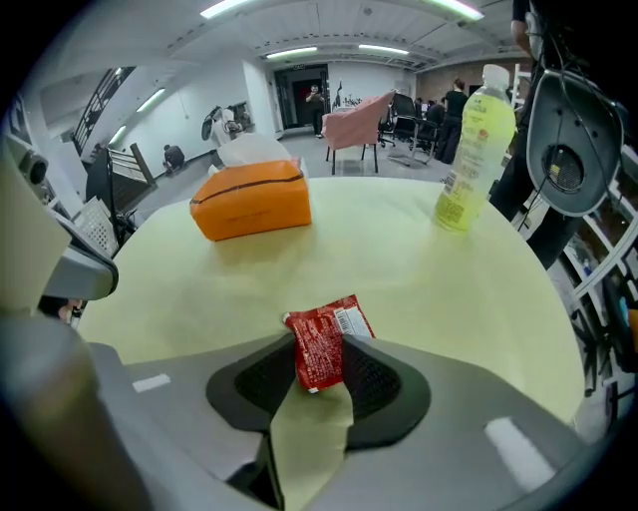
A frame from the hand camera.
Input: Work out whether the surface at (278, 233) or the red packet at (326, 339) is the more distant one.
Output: the surface at (278, 233)
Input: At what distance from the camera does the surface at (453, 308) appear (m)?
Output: 0.109 m
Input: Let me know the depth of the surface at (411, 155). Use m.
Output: 2.084 m
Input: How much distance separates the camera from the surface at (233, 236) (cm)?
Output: 19.2 cm
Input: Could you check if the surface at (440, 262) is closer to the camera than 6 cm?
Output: no
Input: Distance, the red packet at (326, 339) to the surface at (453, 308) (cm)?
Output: 11.9 cm
